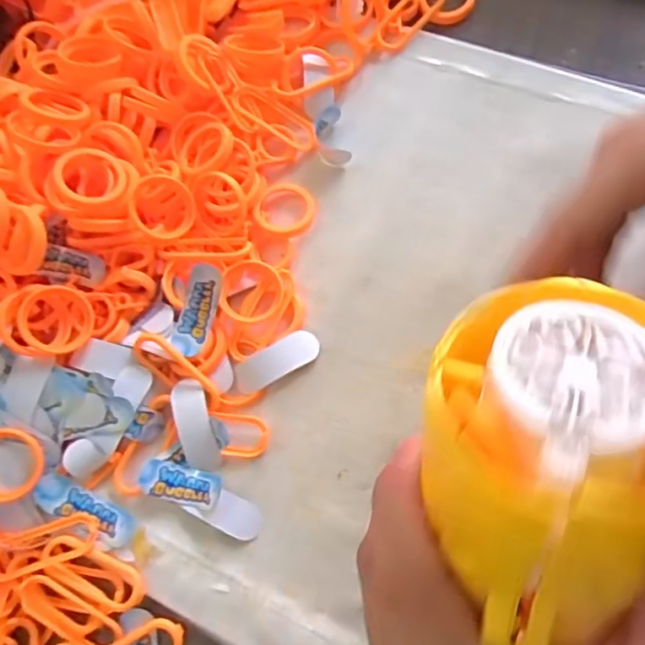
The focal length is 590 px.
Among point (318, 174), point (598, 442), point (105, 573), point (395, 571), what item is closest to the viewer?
point (598, 442)

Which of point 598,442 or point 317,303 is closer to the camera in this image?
point 598,442

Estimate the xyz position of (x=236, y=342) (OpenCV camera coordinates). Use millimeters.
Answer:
(-45, 10, 314)

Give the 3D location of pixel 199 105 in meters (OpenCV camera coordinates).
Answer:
(-0.072, -0.128, 0.349)

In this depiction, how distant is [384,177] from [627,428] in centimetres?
24.9

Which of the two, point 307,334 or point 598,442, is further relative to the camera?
point 307,334

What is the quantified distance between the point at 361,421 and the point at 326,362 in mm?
35

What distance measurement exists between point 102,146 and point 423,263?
0.192 metres

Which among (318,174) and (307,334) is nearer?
(307,334)

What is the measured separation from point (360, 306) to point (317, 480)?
0.299ft

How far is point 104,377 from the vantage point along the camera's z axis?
30.5cm

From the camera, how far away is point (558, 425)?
0.105 meters

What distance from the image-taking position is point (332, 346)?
307 mm

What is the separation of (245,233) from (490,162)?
14.1 cm

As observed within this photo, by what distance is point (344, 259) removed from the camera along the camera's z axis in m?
0.320

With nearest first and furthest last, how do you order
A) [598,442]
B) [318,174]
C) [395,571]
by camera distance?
[598,442] < [395,571] < [318,174]

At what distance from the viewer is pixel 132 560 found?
29.3cm

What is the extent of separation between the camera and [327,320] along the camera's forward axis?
0.314m

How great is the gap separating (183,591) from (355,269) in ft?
0.590

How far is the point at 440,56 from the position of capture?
1.139ft

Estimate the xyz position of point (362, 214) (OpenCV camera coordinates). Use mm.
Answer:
(23, -60, 326)

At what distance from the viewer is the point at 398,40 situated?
355 millimetres

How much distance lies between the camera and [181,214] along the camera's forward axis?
0.329 m
